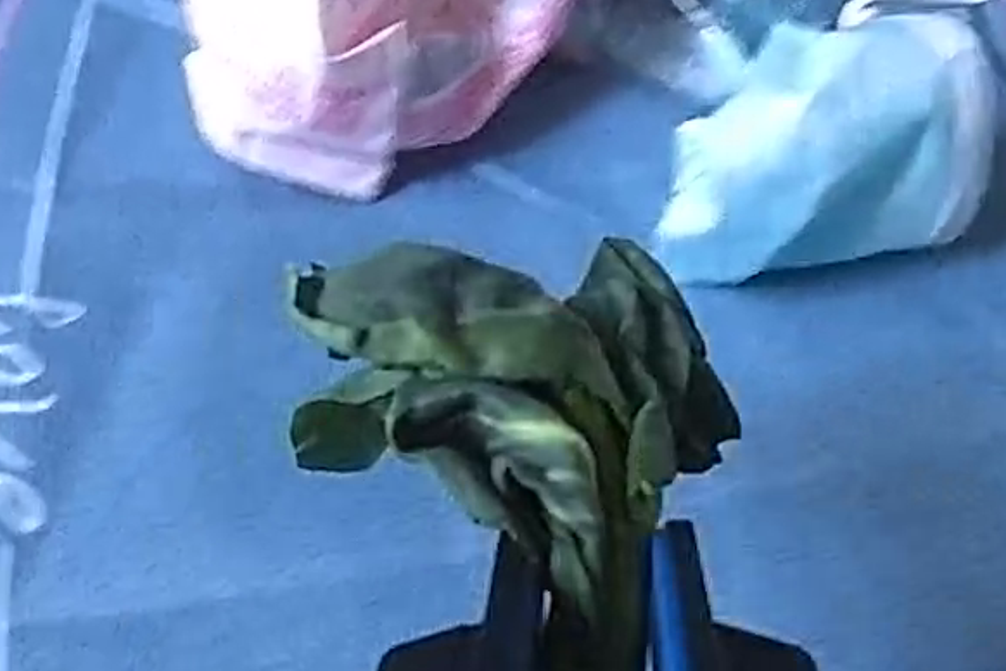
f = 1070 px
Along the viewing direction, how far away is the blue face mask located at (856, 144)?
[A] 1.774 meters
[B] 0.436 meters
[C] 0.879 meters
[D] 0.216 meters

D

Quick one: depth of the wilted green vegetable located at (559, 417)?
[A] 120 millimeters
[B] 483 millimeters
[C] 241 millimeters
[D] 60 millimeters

A

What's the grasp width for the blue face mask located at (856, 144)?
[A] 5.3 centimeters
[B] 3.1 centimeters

A

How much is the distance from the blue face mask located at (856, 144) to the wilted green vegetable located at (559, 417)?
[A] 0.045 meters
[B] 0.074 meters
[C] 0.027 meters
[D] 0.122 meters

D

